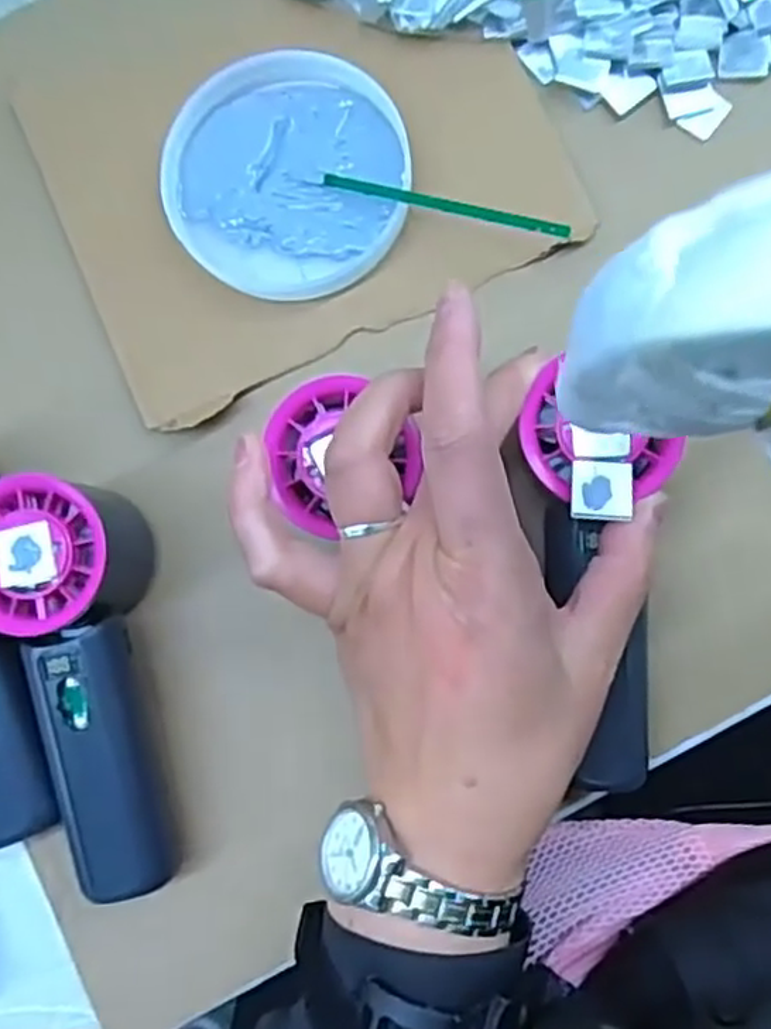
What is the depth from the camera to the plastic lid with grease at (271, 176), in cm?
36.1
